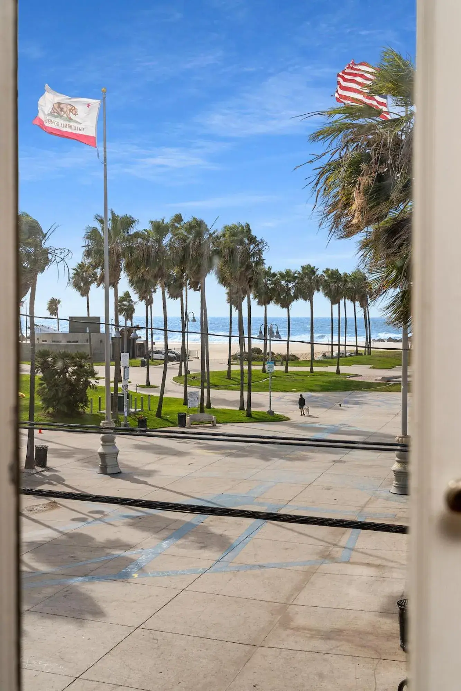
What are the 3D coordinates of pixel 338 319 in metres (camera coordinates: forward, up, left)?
(68.19, 2.91, -12.08)

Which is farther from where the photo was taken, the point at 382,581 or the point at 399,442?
the point at 399,442

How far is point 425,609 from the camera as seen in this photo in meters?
0.71

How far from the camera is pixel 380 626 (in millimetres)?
8547

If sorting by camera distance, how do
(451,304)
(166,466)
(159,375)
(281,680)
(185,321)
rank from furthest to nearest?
(159,375), (185,321), (166,466), (281,680), (451,304)

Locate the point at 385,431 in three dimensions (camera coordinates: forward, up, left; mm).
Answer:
(27125, -3816, -6864)

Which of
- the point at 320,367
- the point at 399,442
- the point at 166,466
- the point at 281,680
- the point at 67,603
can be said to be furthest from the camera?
the point at 320,367

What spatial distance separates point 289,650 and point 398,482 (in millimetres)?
8954

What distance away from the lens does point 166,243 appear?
3316 centimetres

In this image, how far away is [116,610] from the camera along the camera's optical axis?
9.09 m

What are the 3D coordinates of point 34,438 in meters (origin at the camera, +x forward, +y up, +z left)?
(23.03, -3.51, 7.38)

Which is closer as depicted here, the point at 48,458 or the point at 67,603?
the point at 67,603

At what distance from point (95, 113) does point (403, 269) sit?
16770mm

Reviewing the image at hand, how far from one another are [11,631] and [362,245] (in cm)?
934

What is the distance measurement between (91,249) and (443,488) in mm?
34376

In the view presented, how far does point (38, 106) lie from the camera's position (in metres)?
21.4

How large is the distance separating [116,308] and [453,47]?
111ft

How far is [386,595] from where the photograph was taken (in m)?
9.60

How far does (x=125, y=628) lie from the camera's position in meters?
8.46

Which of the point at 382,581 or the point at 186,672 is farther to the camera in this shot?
the point at 382,581

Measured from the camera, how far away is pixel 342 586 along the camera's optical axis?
32.8 ft

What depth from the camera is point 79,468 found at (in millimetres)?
19344

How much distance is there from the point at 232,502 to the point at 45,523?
4446 millimetres
